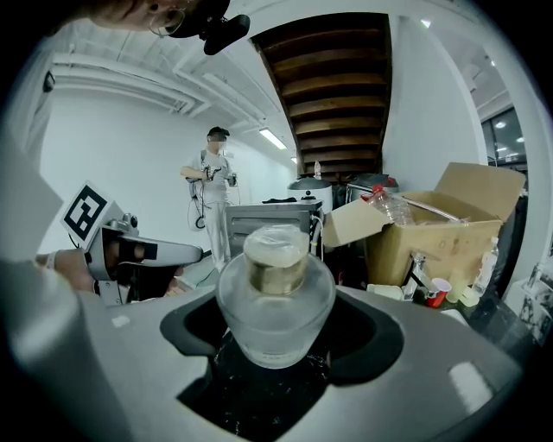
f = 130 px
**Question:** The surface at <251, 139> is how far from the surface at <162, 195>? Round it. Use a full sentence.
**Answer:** The real-world distance between the surface at <162, 195> and the surface at <251, 139> is approximately 2.5 meters.

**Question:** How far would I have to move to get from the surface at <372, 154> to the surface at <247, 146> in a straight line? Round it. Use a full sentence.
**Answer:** The surface at <372, 154> and the surface at <247, 146> sit about 2.7 meters from each other.

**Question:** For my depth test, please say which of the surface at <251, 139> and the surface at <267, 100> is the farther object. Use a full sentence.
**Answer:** Comparing how far the surface at <251, 139> and the surface at <267, 100> are from the camera, the farther is the surface at <251, 139>.

